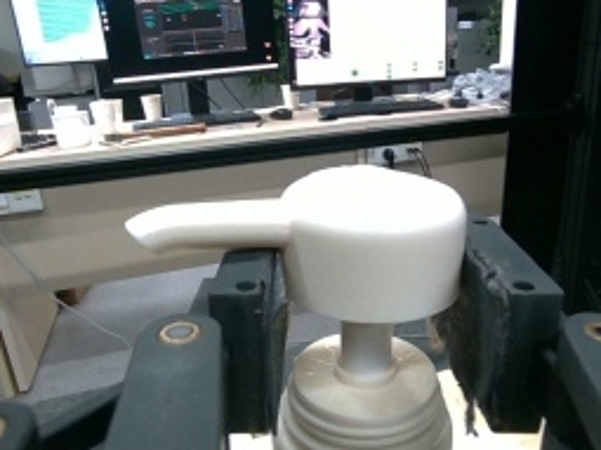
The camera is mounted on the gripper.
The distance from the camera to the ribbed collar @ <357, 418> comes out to 9.1cm.
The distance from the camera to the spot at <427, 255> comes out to 8.4cm.
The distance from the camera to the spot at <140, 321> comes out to 193.9cm.
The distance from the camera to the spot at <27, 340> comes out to 163.3cm.
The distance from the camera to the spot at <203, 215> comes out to 9.3cm.
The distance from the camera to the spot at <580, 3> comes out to 119.3cm.
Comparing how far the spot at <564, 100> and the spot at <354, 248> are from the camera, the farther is the spot at <564, 100>.
